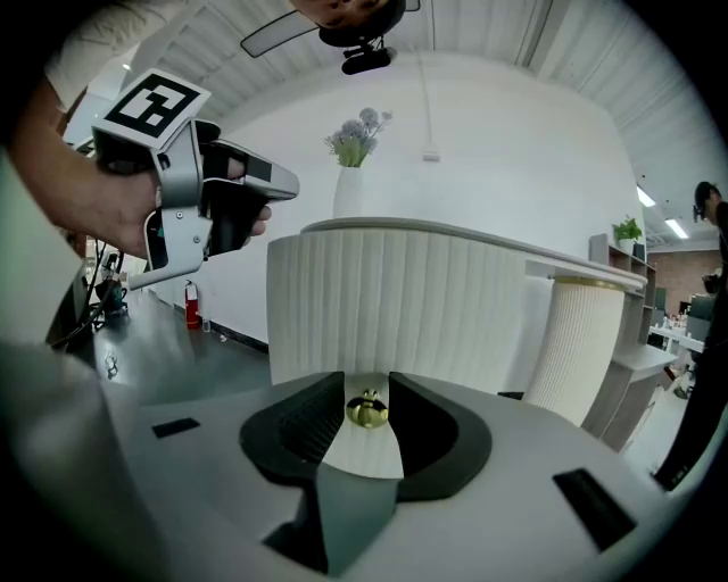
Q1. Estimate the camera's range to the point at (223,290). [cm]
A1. ~119.3 cm

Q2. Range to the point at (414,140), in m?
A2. ~0.765 m

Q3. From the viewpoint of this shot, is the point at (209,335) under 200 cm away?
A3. yes

